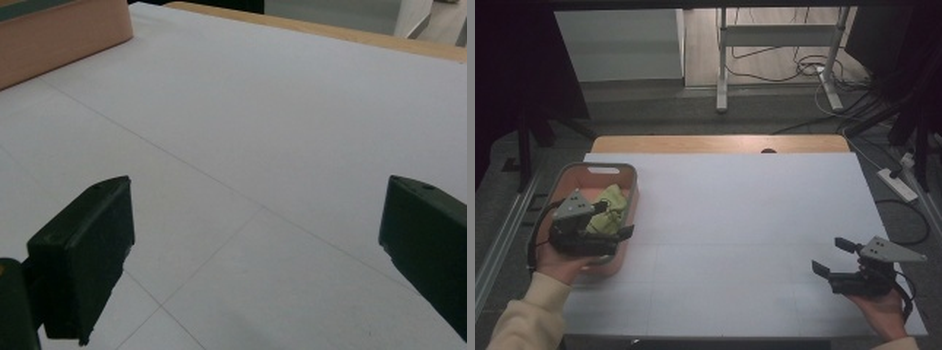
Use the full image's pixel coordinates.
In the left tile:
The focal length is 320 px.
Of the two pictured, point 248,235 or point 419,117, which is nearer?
point 248,235

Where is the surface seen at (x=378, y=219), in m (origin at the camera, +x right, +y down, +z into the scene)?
(0.095, 0.029, 0.209)

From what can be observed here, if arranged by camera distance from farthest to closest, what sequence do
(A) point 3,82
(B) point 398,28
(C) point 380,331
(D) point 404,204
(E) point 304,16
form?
1. (E) point 304,16
2. (B) point 398,28
3. (A) point 3,82
4. (C) point 380,331
5. (D) point 404,204

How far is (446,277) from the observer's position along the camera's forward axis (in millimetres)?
77

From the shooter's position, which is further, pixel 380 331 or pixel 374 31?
pixel 374 31

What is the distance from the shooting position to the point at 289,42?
0.431 m

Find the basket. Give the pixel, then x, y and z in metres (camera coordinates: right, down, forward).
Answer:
(28,40), at (-0.255, -0.168, 0.386)

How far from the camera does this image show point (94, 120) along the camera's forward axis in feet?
1.063

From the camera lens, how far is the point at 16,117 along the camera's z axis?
0.341 m

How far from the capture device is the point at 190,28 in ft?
1.666

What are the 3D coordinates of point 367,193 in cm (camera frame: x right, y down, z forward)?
(9.4, 1.3, 22.6)

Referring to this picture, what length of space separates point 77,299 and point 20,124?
13.31 inches

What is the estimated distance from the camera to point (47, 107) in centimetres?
35.2

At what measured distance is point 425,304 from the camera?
167 mm

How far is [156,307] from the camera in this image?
0.577ft

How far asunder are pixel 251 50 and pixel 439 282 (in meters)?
0.397

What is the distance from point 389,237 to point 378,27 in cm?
179.3

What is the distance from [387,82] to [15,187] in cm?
36.8
